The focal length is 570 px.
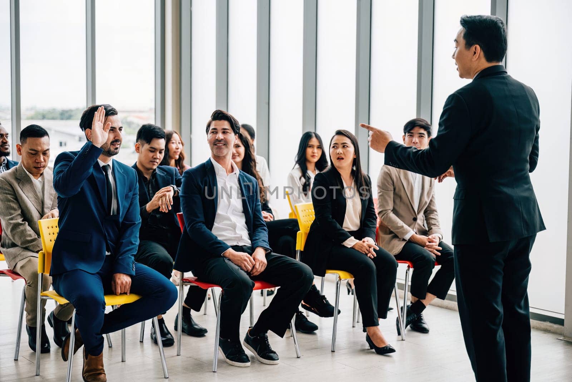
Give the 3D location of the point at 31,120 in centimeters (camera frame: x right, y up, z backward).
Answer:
(-321, 90, -718)

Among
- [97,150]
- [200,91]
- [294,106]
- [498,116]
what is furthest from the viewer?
[200,91]

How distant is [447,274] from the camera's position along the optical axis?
13.3 feet

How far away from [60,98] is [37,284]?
4543mm

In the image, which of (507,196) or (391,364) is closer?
(507,196)

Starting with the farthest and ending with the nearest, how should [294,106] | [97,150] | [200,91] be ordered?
[200,91] → [294,106] → [97,150]

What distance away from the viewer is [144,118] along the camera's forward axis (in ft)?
27.1

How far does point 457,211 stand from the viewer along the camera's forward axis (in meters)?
2.32

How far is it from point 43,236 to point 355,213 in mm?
2054

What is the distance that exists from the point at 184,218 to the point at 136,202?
0.33 meters

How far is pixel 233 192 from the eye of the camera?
3.71 m

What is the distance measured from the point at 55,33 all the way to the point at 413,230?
551 centimetres

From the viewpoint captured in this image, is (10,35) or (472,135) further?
(10,35)

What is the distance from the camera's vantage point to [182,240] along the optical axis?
3.56 m

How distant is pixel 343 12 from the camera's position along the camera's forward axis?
229 inches

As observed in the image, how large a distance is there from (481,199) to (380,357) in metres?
1.66

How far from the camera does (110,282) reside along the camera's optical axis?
309 centimetres

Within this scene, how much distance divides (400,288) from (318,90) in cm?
230

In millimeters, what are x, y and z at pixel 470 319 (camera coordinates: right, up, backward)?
(736, -511, -2268)

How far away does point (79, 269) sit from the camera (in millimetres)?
2926

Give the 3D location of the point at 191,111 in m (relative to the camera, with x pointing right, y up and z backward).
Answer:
(-1.37, 1.15, -8.23)

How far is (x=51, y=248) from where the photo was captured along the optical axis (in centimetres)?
311

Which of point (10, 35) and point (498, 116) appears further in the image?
point (10, 35)
